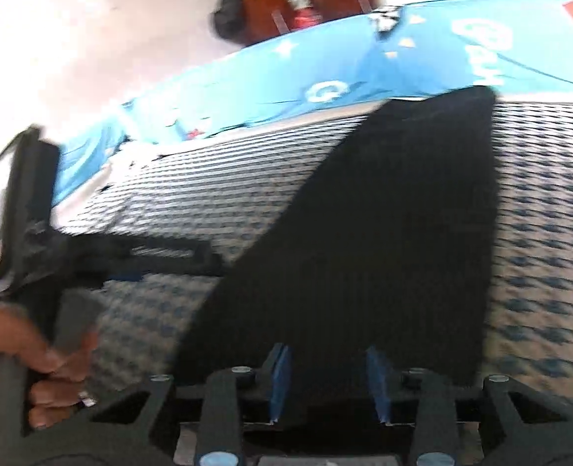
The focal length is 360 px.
> What's the depth to the surface at column 45, row 102? A rough figure will do.
The camera is 1.09 m from the surface at column 45, row 102.
> I'd like to know the distance between the surface at column 234, row 132 and the surface at column 124, row 179. A rough figure will do.
About 0.29 m.
> the surface at column 234, row 132 further than 1.1 m from cam
(yes/no)
no
> How much is the distance from the surface at column 391, row 128 to the surface at column 45, row 102? A rough figure will do.
approx 1.28 m
> What's the camera's distance to the surface at column 391, row 128? A rough figure will do.
Close to 0.41 m.
> how far apart the surface at column 106, row 352 and the surface at column 528, row 55
A rough figure will do.
Best guess: 0.67 m.
> Depth ordering question: the surface at column 528, row 55 in front of the surface at column 124, row 179 relative to the camera? (yes/no)
yes
> How far is the surface at column 412, row 306 from where the picture was taken? A rough figure will do.
It's 0.22 m away.
